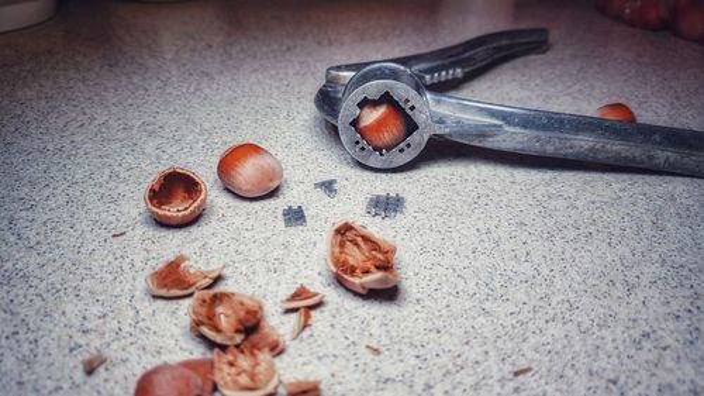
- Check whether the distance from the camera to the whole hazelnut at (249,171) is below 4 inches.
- No
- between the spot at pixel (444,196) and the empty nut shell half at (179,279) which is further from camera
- The spot at pixel (444,196)
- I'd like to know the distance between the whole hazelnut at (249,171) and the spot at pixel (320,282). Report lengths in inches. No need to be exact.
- 2 inches
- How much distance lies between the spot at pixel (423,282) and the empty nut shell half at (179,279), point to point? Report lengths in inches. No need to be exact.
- 3 inches
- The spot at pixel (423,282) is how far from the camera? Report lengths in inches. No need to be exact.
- 7 inches
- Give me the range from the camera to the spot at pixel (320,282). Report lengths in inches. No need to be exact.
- 7 inches
